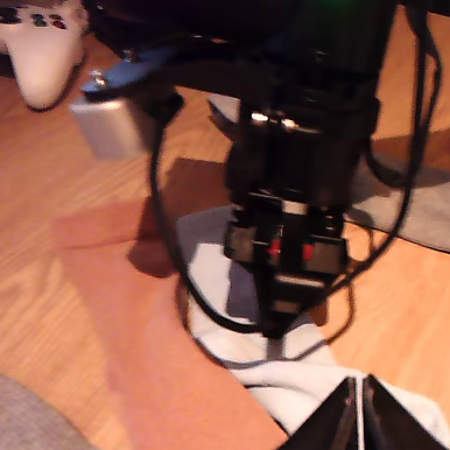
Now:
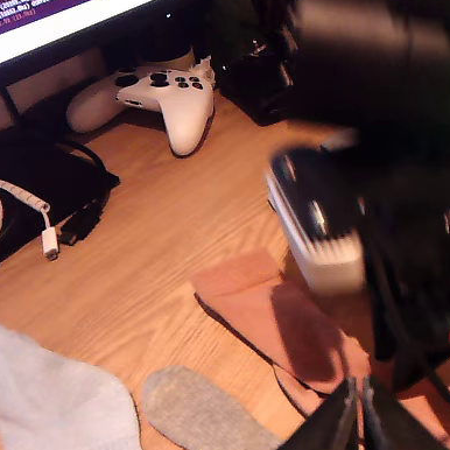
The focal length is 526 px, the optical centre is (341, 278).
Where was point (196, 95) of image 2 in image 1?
[57, 35]
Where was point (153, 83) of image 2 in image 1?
[0, 19]
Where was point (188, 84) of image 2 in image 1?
[47, 22]
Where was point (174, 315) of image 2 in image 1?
[7, 308]
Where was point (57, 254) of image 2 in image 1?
out of view
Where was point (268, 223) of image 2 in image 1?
[141, 192]
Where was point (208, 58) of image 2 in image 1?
out of view
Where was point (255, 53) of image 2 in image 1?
out of view
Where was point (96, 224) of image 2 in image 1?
out of view
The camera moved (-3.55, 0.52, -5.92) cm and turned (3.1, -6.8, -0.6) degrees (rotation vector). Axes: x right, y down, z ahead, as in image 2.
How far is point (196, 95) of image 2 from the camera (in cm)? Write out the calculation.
Same point in image 1: (57, 35)
Lens distortion: small
Without the rotation = (57, 35) rotated by (-3.1, 6.8, 0.6) degrees = (141, 78)
Shift in x = 141 − 196 = -55 px
Pixels from centre = 141 − 341 = -200 px
Depth = (focal length × move right − pixels from centre × move ahead) / shift = (526 × (-3.55) − (-200) × (-5.92)) / (-55) = (-1867.3 − 1184) / (-55) = -3051.3 / (-55) = 55.5 cm
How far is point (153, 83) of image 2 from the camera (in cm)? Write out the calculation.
Same point in image 1: (0, 19)
Lens distortion: small
Without the rotation = (0, 19) rotated by (-3.1, 6.8, 0.6) degrees = (92, 66)
Shift in x = 92 − 153 = -61 px
Pixels from centre = 92 − 341 = -249 px
Depth = (focal length × move right − pixels from centre × move ahead) / shift = (526 × (-3.55) − (-249) × (-5.92)) / (-61) = (-1867.3 − 1474.08) / (-61) = -3341.38 / (-61) = 54.8 cm
